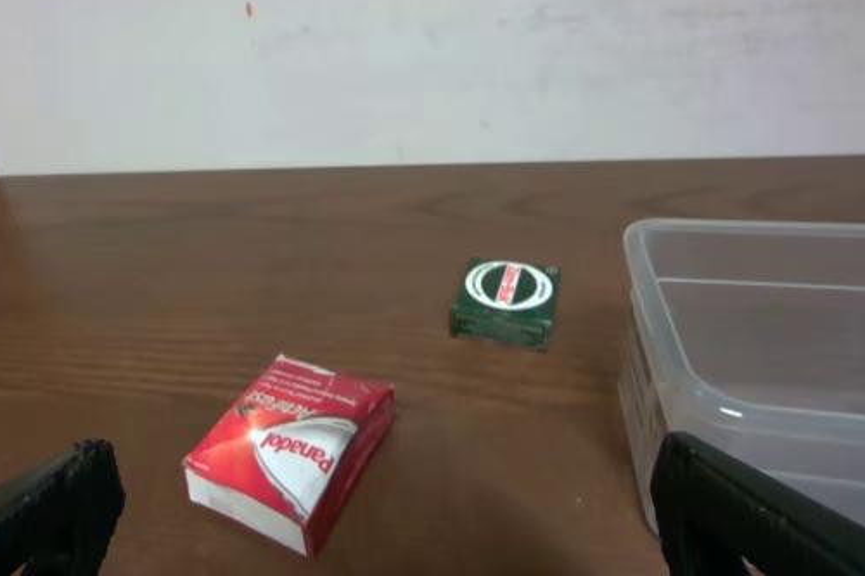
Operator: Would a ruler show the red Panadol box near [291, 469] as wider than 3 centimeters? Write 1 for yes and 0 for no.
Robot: 1
